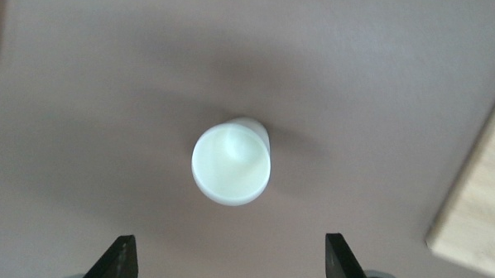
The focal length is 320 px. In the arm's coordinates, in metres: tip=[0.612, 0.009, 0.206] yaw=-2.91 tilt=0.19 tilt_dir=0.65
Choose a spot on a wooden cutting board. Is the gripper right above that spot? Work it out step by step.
Wooden cutting board: pixel (468, 234)
Spot straight below the gripper: (272, 139)
Offset right in the image ≈ 0.213 m
Offset up in the image ≈ -0.098 m
Image right, in the arm's axes = (cos(yaw), sin(yaw)) = (cos(-2.91), sin(-2.91)) = (-0.973, -0.230)
Image up, in the arm's axes = (-sin(yaw), cos(yaw)) = (0.230, -0.973)
Move = offset right × image right + offset up × image up = 0.213 × (-0.973, -0.230) + (-0.098) × (0.230, -0.973) = (-0.230, 0.046) m
New position = tip + move = (0.612, 0.009) + (-0.230, 0.046) = (0.382, 0.055) m
Distance to move = √((-0.230)² + 0.046²) = 0.235 m
Lined up (within 0.02 m)? 0.235 ≥ 0.02, so no
